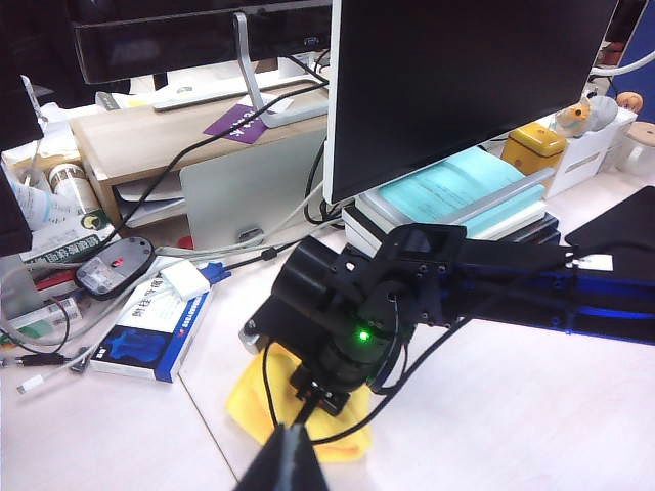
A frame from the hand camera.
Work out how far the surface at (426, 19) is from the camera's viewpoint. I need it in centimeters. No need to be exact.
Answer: 47 centimeters
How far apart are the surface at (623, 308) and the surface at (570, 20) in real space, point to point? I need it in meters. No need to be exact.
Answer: 0.51 meters
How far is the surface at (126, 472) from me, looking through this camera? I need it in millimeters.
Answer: 473 millimeters
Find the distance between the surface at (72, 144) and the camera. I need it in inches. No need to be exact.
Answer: 32 inches
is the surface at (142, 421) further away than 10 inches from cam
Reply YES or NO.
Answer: YES
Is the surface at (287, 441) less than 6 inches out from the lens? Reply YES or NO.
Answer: YES
